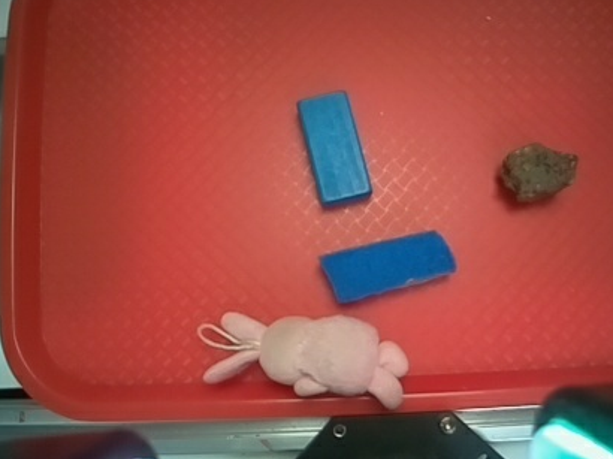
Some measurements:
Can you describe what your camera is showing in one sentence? I'm looking down at a textured tray with a few small objects spread out on it, including a soft toy lying along its near edge.
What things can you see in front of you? I see a red tray, a blue block, a blue sponge-like piece, a brown rock and a pink plush bunny.
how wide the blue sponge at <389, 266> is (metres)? About 0.029 m, judging by the image.
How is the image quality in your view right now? The view is slightly soft but clear enough, with some glare on the tray and blurry shapes in the bottom corners.
